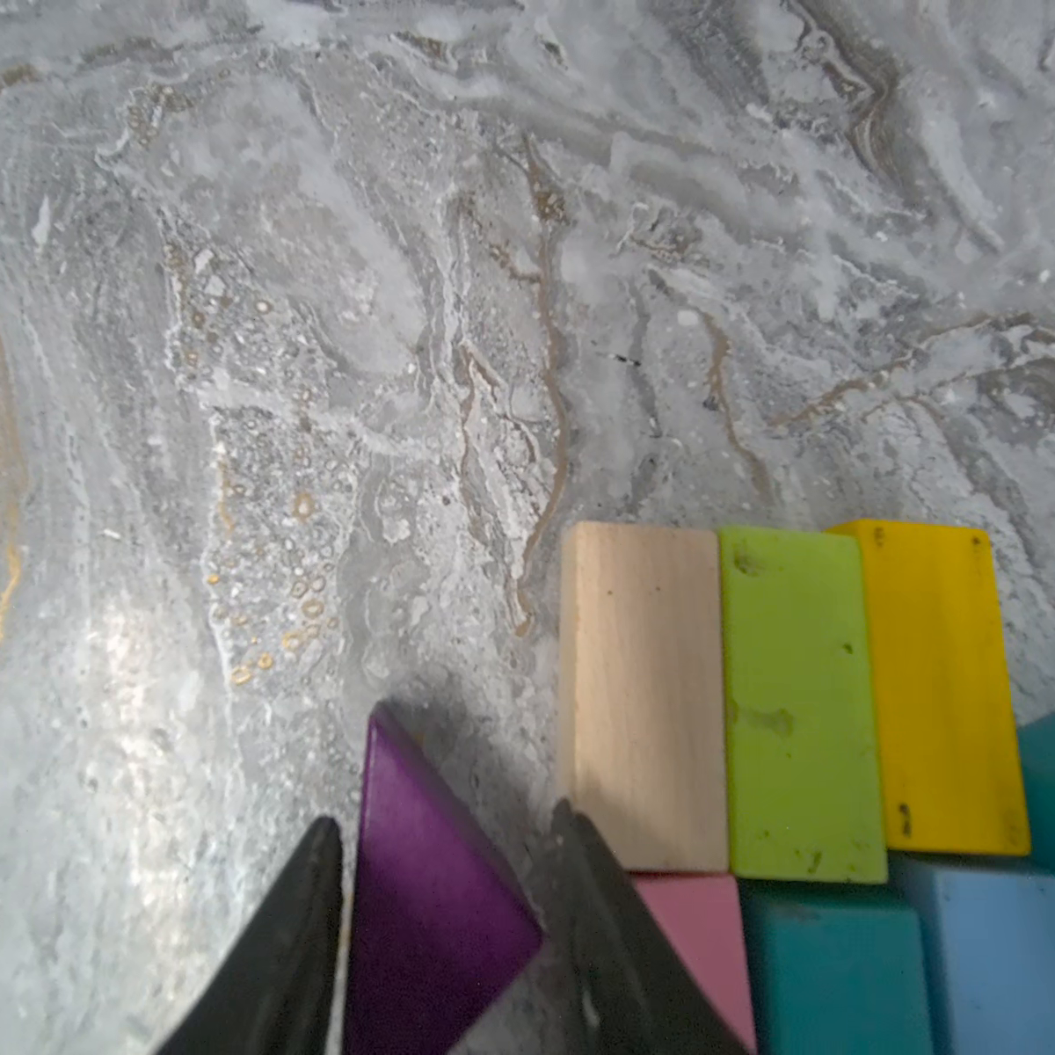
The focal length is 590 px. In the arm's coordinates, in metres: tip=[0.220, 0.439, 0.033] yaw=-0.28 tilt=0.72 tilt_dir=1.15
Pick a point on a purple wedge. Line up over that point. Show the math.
Purple wedge: pixel (431, 912)
Where the gripper would land: (459, 852)
Gap right in the picture ≈ -0.006 m
Gap up in the picture ≈ -0.005 m
Picture right, in the arm's axes = (cos(yaw), sin(yaw)) = (cos(-0.28), sin(-0.28)) = (0.961, -0.276)
Picture up, in the arm's axes = (-sin(yaw), cos(yaw)) = (0.276, 0.961)
Move = gap right × picture right + gap up × picture up = -0.006 × (0.961, -0.276) + (-0.005) × (0.276, 0.961) = (-0.007, -0.003) m
Goal = tip + move = (0.220, 0.439) + (-0.007, -0.003) = (0.213, 0.436) m
Length of the move = √((-0.007)² + (-0.003)²) = 0.008 m
Lined up already (within 0.02 m)? 0.008 < 0.02, so yes
